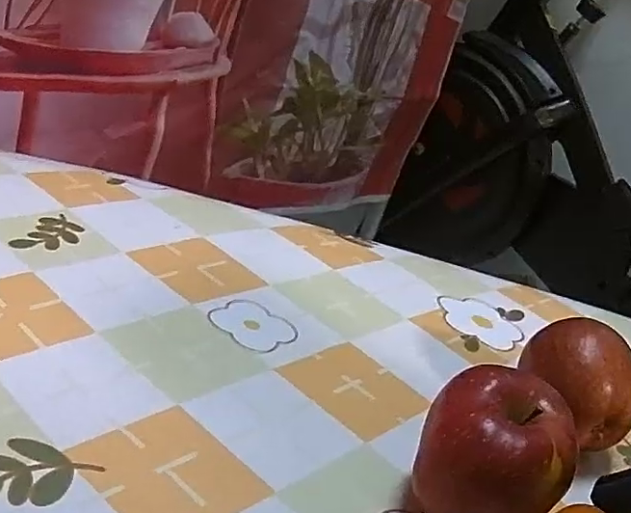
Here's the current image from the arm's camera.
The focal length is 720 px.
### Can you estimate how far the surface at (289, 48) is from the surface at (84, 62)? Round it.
0.3 m

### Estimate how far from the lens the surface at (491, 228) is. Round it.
1.4 m

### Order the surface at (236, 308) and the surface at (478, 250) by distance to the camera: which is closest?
the surface at (236, 308)

